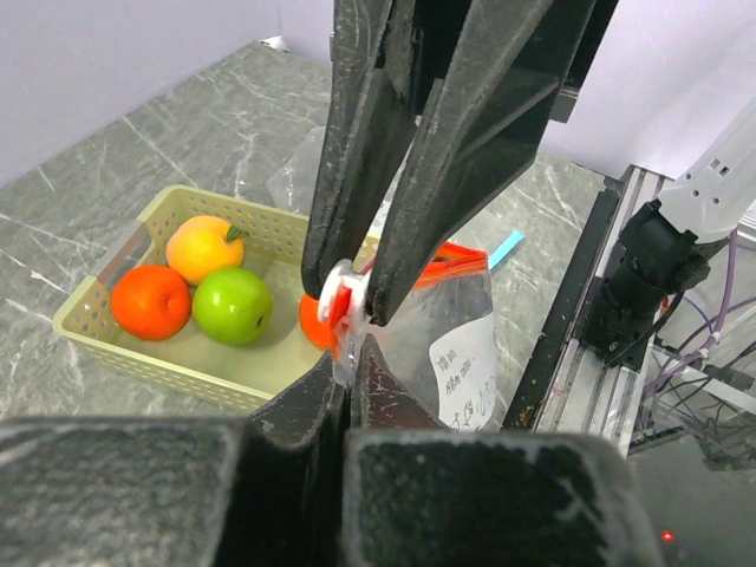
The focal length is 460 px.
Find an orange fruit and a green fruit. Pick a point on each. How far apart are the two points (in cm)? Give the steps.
Orange fruit: at (150, 300), depth ≈ 45.0 cm
Green fruit: at (232, 307), depth ≈ 45.3 cm
Offset across the image ≈ 8.0 cm
Depth offset = 45.3 − 45.0 = 0.3 cm
Straight-line distance = √(offset across the image² + depth offset²) = √(8.0² + 0.3²) = 8.0 cm
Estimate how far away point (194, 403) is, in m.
0.459
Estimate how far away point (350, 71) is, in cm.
9.2
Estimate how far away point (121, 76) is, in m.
0.695
